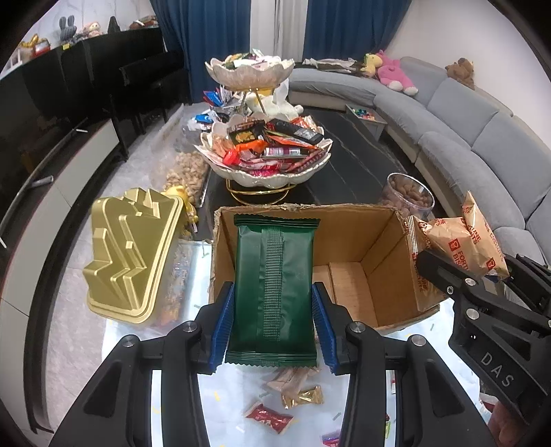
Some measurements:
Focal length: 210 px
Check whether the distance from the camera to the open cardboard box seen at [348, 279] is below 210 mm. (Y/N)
N
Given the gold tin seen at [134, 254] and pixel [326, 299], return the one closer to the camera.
Pixel [326, 299] is nearer the lens.
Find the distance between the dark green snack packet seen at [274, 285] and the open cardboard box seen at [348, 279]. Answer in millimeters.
Approximately 259 mm.
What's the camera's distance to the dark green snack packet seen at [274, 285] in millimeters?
Somewhere near 116 mm.
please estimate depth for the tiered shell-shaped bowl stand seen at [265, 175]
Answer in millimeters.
The tiered shell-shaped bowl stand seen at [265, 175] sits about 366 mm away.
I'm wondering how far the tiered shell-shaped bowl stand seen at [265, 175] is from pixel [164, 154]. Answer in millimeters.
Best guess: 210 mm.
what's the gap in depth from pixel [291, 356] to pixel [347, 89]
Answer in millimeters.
by 1246 mm
